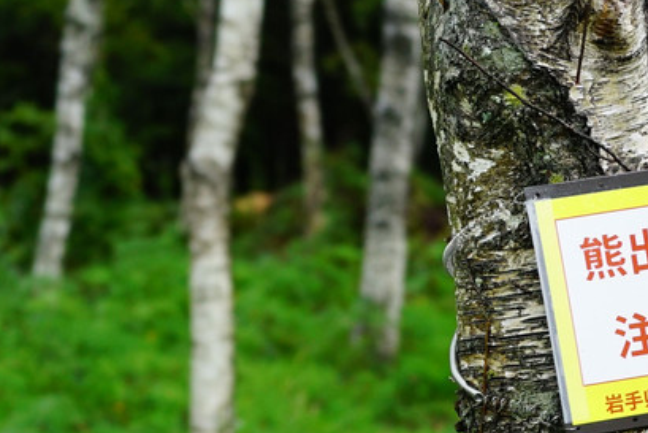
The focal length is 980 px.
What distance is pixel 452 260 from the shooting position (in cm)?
194

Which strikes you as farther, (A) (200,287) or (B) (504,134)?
(A) (200,287)

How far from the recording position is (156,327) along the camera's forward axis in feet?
30.6

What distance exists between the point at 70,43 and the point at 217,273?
6.78m

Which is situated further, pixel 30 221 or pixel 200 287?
pixel 30 221

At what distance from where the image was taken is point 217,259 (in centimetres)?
598

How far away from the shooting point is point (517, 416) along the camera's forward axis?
1.81 meters

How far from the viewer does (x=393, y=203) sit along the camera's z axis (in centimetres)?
970

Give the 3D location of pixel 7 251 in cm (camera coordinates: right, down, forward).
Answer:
(-391, 43, 1165)

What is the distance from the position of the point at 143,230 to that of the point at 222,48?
7.60 metres

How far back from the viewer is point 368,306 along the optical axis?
31.7 ft

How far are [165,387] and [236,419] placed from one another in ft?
2.75

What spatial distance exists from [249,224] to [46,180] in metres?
3.58

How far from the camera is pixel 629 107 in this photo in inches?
70.8

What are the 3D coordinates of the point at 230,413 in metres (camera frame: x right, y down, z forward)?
(-0.59, 1.22, 6.01)

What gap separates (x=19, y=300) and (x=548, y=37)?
281 inches

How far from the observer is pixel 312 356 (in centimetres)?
946

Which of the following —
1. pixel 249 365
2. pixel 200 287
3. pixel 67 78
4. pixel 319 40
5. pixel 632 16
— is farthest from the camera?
pixel 319 40

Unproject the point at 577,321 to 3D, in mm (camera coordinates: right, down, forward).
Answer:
(433, 183, 1765)

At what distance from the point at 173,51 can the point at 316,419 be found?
649 inches

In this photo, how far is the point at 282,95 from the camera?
24.0m

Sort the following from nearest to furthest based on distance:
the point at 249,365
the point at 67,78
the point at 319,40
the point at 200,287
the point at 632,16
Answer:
the point at 632,16 < the point at 200,287 < the point at 249,365 < the point at 67,78 < the point at 319,40

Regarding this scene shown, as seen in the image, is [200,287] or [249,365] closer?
[200,287]
